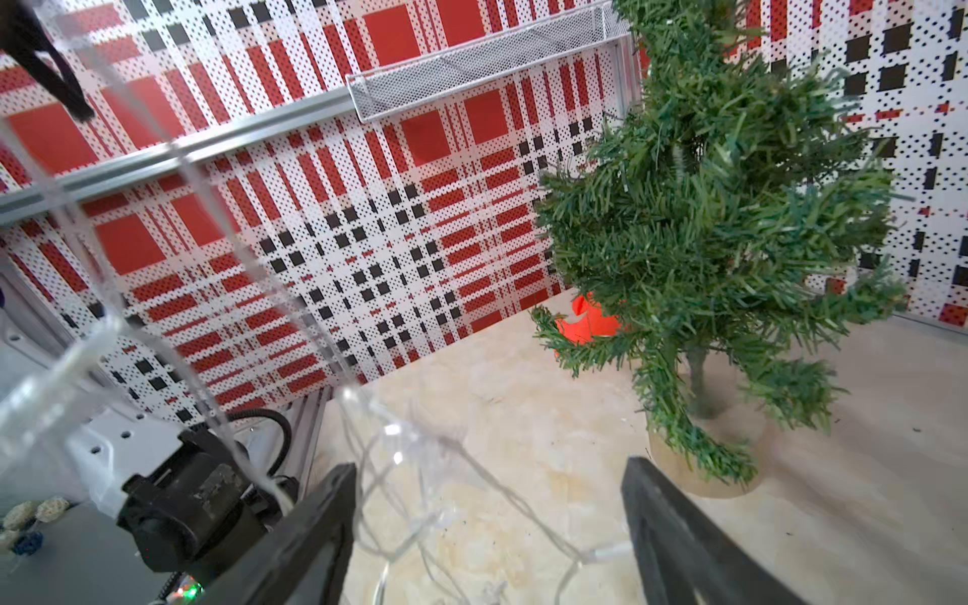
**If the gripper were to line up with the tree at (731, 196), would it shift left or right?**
I'm going with right.

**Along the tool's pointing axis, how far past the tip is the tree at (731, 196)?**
The tree at (731, 196): 11.6 cm.

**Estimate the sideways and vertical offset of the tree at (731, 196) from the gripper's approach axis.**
It's 12.4 cm to the right and 5.3 cm up.

